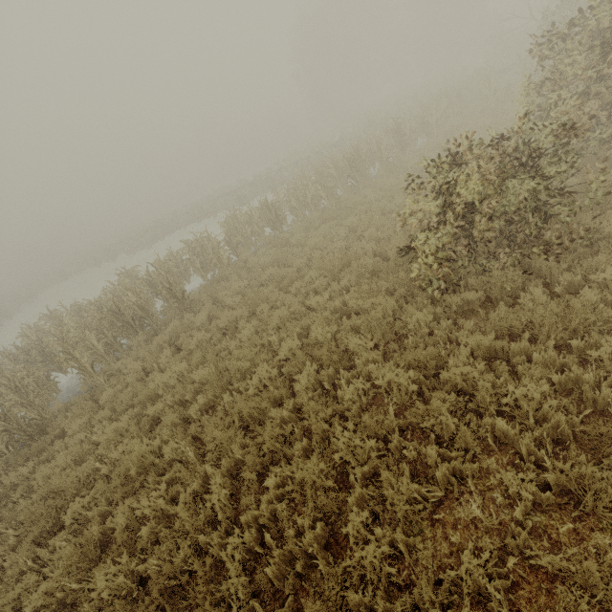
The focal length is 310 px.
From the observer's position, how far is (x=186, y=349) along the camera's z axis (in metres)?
8.64

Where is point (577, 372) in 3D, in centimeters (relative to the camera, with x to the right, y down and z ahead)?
(335, 82, 378)

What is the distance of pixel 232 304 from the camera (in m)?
9.34

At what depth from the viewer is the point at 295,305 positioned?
7910 mm

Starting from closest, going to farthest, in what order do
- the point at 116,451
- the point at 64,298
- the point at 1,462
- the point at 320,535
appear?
the point at 320,535 < the point at 116,451 < the point at 1,462 < the point at 64,298

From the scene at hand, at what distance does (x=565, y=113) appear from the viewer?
203 inches

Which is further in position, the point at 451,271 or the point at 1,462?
the point at 1,462

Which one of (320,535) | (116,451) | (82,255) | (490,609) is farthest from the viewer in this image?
(82,255)

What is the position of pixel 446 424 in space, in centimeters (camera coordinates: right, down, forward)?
(186, 157, 406)

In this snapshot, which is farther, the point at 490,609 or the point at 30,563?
the point at 30,563

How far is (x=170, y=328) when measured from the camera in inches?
384

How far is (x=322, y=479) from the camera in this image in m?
4.10

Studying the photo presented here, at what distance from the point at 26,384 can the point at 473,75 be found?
29043mm

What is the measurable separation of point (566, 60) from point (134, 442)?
39.7ft

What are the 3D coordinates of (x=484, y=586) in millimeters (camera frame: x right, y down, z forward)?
(1591, 2504, 2730)

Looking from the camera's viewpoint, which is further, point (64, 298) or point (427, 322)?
point (64, 298)

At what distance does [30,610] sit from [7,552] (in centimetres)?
187

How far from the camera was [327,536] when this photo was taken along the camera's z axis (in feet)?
12.2

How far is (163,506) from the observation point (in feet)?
15.1

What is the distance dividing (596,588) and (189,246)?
15402 mm

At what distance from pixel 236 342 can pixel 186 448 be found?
2.91 metres

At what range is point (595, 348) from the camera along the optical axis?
411cm
